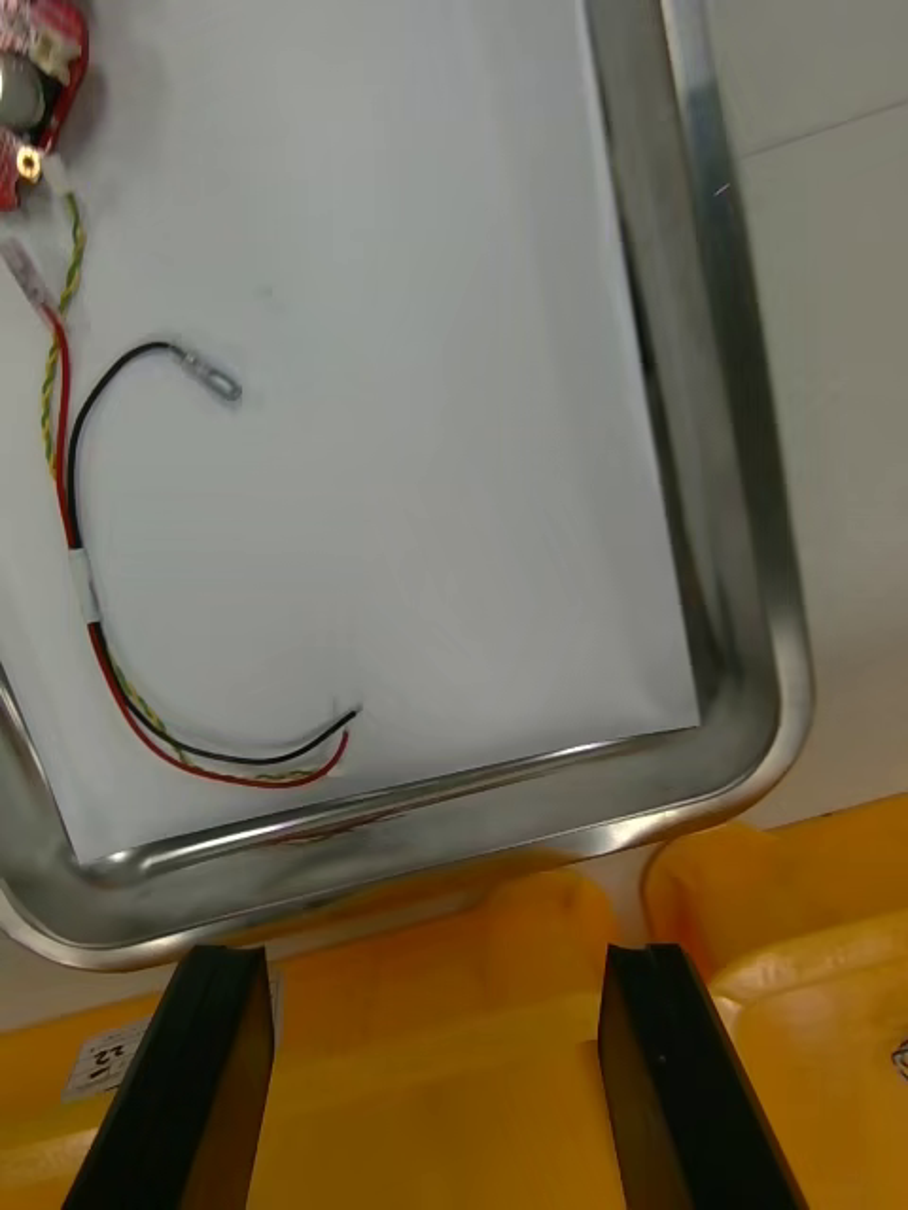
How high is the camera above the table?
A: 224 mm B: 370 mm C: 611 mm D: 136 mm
A: 224 mm
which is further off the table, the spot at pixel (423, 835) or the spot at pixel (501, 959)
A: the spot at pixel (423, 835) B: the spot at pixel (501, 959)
B: the spot at pixel (501, 959)
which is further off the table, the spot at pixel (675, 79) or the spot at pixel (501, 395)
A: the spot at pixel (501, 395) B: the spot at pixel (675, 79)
B: the spot at pixel (675, 79)
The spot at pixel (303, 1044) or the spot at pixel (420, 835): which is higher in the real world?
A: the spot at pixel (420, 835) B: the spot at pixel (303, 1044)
B: the spot at pixel (303, 1044)
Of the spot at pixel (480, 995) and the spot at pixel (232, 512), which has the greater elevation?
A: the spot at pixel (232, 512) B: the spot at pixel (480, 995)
B: the spot at pixel (480, 995)
